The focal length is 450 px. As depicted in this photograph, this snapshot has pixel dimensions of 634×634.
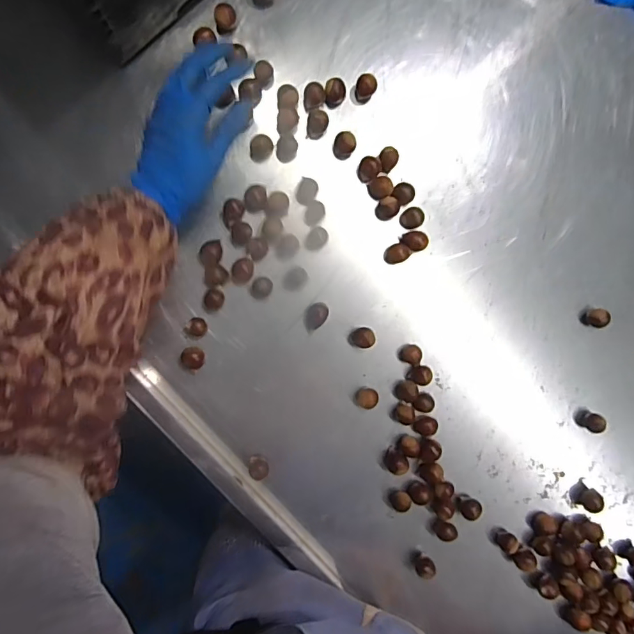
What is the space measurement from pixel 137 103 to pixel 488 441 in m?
0.516

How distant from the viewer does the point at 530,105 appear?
19.38 inches

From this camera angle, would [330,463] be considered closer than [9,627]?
No

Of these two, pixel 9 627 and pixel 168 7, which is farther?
pixel 168 7

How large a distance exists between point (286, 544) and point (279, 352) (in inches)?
7.61

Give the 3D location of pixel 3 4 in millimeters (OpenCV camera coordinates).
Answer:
(-308, -307, 444)

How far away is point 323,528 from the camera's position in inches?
19.29

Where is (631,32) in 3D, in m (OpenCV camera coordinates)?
(0.341, -0.307, 0.489)

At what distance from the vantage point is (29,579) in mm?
222

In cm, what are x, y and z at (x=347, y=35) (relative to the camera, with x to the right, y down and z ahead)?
(3.2, -29.4, 47.3)

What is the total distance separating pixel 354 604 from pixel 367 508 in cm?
9.2

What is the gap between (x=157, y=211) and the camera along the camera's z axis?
365 millimetres

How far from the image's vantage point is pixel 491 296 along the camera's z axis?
1.609ft

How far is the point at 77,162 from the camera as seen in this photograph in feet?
1.490

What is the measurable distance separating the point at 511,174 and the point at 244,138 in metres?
0.289

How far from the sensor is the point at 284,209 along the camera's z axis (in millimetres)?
455

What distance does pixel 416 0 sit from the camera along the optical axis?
0.471 m

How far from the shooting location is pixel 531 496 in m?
0.506

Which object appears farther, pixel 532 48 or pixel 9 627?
pixel 532 48

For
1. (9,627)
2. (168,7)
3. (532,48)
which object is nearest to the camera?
(9,627)

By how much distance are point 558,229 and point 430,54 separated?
234mm

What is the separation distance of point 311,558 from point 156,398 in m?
0.231

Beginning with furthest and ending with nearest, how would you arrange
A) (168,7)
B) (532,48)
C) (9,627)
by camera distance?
(532,48)
(168,7)
(9,627)
